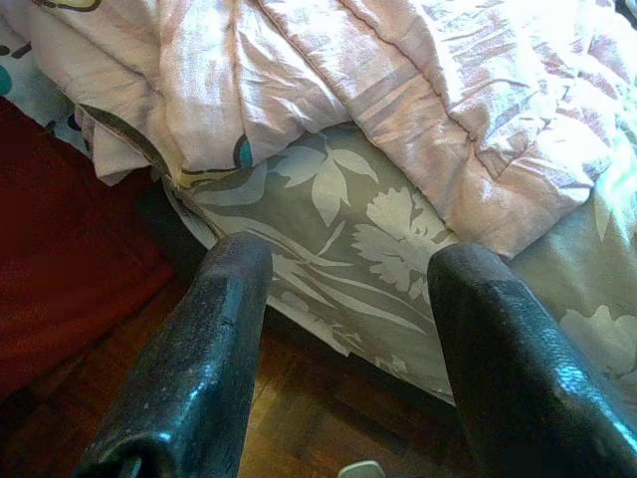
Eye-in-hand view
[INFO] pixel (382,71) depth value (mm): 276
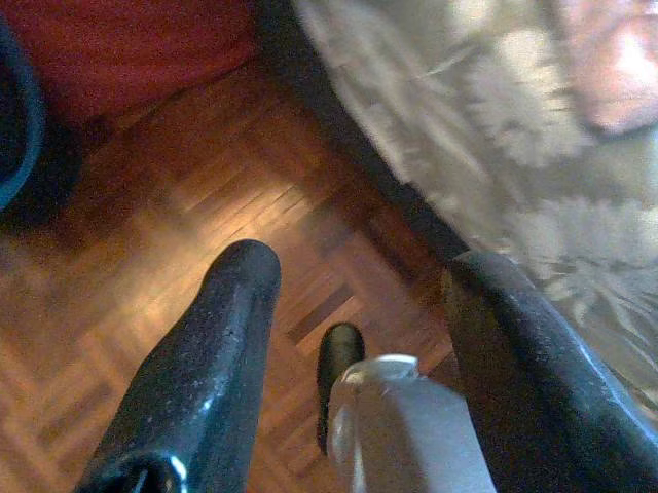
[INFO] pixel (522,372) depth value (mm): 64
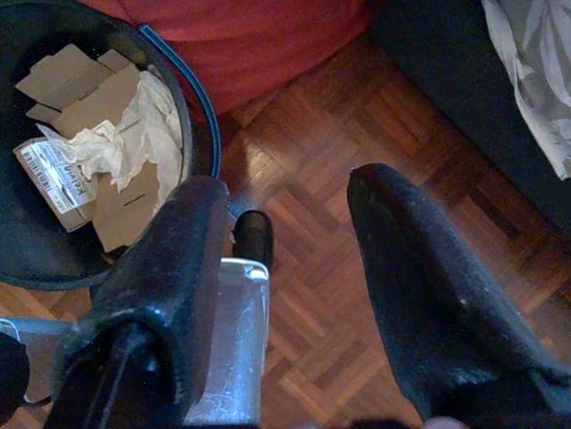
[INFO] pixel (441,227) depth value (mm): 66
